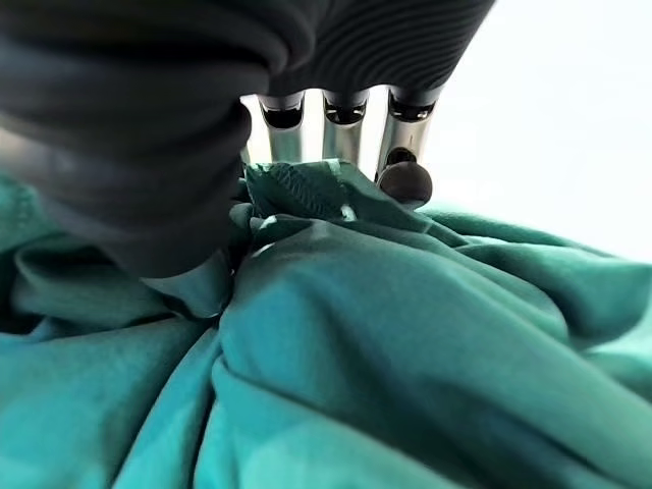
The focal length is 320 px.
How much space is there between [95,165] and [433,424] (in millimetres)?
83

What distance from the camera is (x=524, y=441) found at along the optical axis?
65 mm

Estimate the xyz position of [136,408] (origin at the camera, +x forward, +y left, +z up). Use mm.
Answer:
(71, 39, -33)

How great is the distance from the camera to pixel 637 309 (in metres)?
0.079

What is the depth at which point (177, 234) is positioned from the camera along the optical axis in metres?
0.067

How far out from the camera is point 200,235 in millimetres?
71

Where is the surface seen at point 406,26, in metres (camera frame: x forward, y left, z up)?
(0.063, -0.019, 0.046)

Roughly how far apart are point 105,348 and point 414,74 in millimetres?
99

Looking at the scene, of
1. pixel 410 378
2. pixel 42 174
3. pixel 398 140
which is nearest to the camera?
pixel 42 174

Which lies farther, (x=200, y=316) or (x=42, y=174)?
(x=200, y=316)

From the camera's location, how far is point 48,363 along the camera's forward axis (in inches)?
2.83

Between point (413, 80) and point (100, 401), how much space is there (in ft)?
0.348

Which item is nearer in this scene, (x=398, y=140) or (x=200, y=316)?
(x=200, y=316)

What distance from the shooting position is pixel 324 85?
0.272 feet

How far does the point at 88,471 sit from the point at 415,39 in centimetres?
11.2

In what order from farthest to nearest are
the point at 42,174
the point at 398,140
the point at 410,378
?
the point at 398,140, the point at 410,378, the point at 42,174

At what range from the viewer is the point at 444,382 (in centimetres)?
7.0

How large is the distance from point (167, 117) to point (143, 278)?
4.0cm

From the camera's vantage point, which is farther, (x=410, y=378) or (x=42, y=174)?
(x=410, y=378)

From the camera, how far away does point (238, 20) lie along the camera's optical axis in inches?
1.67

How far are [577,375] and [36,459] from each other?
11.3cm

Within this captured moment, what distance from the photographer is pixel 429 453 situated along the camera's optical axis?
7.0 centimetres

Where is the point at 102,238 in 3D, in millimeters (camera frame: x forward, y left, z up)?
(63, 41, 4)
